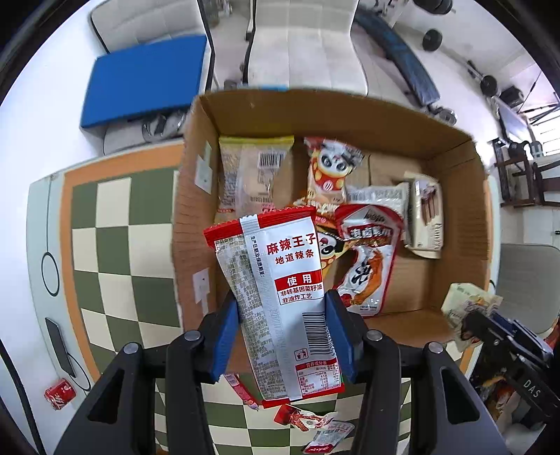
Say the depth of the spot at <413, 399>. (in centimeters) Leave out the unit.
5.2
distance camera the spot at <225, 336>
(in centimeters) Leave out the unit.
8.3
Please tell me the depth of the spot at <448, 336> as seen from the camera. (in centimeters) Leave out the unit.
17.6
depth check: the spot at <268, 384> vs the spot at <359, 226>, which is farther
spot at <359, 226>
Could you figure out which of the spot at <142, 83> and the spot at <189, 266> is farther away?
spot at <142, 83>
